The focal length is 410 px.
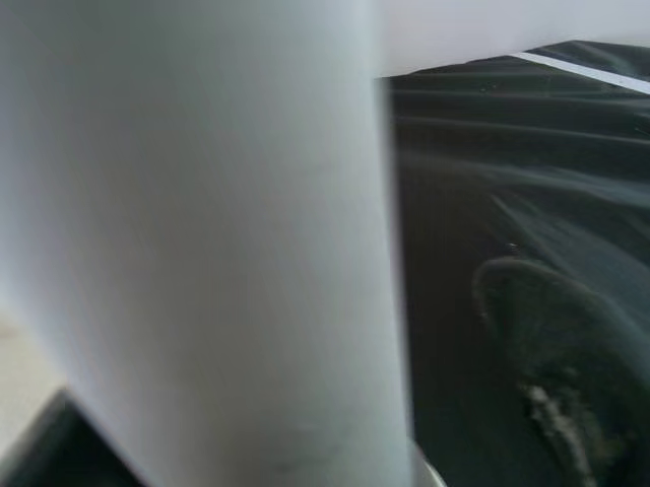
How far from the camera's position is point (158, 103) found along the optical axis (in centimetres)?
11.7

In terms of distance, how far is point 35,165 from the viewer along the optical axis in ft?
0.418

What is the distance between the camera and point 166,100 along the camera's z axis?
0.108 m

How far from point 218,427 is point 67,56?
104 millimetres

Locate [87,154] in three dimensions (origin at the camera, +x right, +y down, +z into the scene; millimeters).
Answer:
(-74, -27, 127)

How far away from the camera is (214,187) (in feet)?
0.437

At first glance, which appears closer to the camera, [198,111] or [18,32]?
[18,32]

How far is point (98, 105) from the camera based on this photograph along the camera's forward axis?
0.395 ft

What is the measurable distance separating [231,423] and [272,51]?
0.338ft

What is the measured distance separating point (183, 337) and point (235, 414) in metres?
0.030

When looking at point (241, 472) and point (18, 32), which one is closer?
point (18, 32)

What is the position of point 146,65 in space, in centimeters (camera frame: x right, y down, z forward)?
(-3.3, -3.3, 7.6)

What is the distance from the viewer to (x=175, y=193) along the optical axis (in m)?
0.130

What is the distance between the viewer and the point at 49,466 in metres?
0.067

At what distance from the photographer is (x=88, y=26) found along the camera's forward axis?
6.5cm

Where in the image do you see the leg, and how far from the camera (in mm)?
(203, 233), 134 mm

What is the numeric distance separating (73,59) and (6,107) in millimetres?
23
